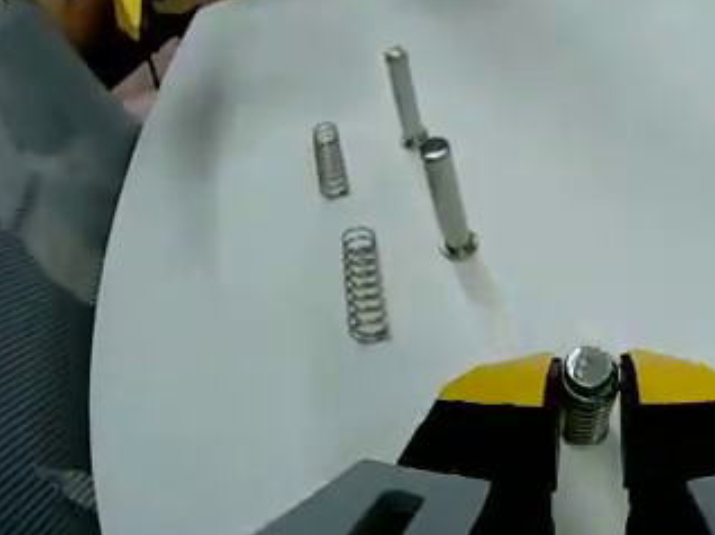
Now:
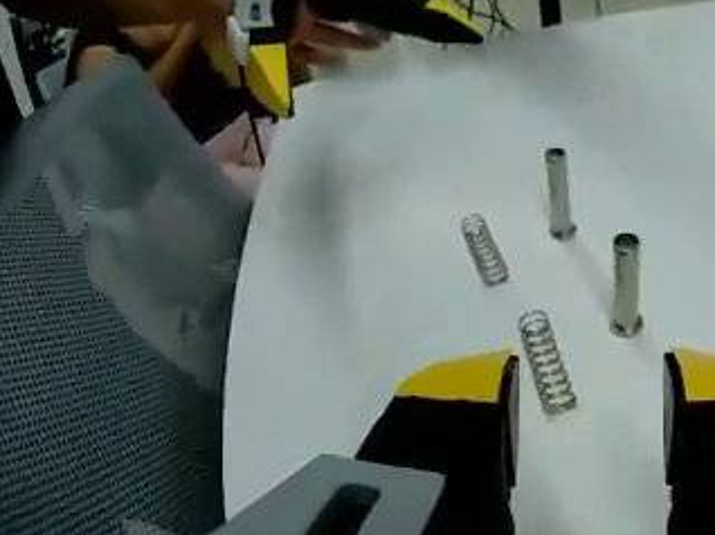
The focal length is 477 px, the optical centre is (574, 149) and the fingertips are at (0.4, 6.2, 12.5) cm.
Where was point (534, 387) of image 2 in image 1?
[349, 313]
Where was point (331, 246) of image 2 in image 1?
[205, 167]
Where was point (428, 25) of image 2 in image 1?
out of view
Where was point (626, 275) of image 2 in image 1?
[441, 186]
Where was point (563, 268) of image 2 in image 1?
[409, 183]
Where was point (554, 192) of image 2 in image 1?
[400, 97]
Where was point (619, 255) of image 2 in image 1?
[428, 162]
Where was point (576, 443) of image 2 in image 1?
[385, 380]
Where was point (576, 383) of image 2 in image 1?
[393, 310]
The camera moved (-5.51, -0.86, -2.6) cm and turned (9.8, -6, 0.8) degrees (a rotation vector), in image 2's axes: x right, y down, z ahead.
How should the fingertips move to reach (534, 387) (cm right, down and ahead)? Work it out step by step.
Same point in image 1: (349, 313)
Lens distortion: too large to triangulate
Depth by eye ~ 19.9 cm
Right of the camera ~ -1.8 cm
Down from the camera ~ 10.9 cm
Offset = (right, down, depth) - fingertips = (-1.8, 10.9, 19.9) - (0.4, 6.2, 12.5) = (-2.2, 4.7, 7.4) cm
Would closing now pinch that exact spot? no
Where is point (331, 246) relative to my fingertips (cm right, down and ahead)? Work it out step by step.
Same point in image 1: (205, 167)
Lens distortion: too large to triangulate
Depth by eye ~ 29.1 cm
Right of the camera ~ -16.6 cm
Down from the camera ~ 6.7 cm
Offset = (right, down, depth) - fingertips = (-16.6, 6.7, 29.1) - (0.4, 6.2, 12.5) = (-17.0, 0.5, 16.6) cm
Would closing now pinch that exact spot? no
